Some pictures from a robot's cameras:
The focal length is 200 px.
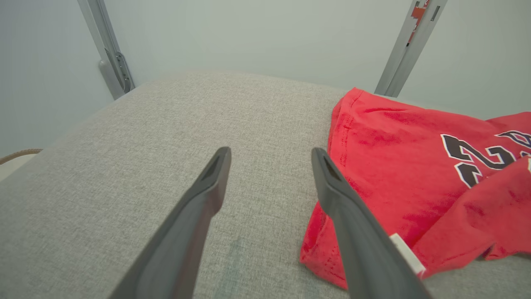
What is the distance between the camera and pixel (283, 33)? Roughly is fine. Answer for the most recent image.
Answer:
61 cm
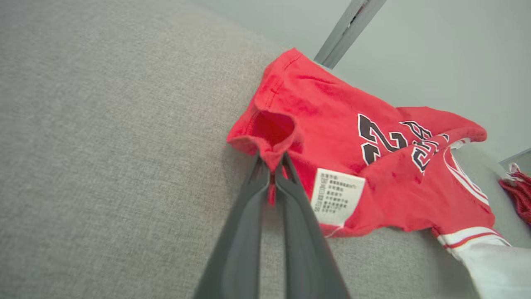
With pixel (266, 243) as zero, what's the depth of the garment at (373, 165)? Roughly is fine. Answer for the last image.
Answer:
7 cm
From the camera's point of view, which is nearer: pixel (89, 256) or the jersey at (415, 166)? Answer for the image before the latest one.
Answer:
pixel (89, 256)
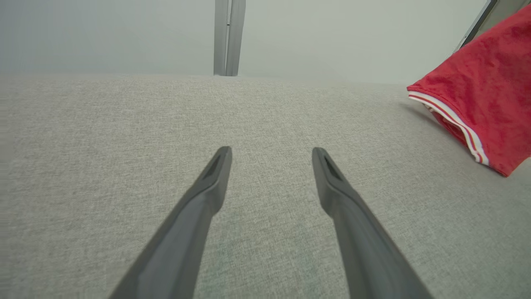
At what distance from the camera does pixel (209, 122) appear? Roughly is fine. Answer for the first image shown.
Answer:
26 cm
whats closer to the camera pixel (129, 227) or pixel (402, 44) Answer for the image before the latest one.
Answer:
pixel (129, 227)
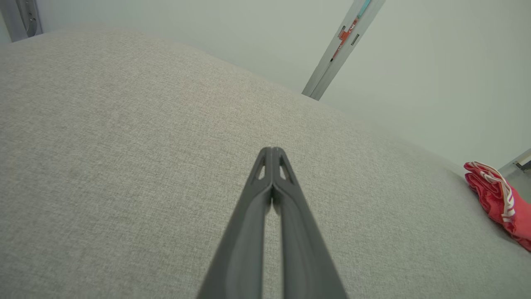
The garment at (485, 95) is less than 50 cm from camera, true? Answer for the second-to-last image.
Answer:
yep
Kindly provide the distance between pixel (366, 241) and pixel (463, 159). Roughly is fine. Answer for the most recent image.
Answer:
104 cm
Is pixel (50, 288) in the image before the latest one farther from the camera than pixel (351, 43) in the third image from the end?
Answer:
nope
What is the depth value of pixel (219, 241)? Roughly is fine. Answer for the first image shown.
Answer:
15 cm
